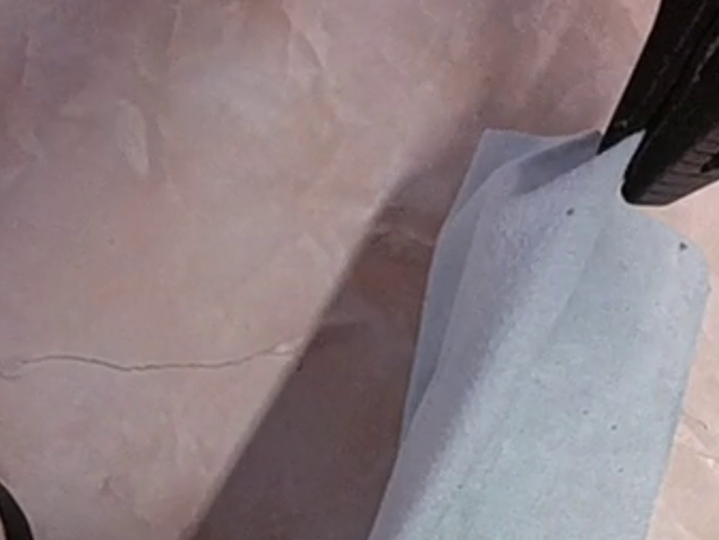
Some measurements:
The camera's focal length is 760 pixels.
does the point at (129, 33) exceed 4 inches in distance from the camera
yes

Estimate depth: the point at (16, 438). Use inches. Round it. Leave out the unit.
6

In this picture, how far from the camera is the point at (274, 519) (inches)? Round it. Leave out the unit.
6

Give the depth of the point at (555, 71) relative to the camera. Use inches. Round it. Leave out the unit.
7

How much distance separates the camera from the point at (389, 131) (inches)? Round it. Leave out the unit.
7

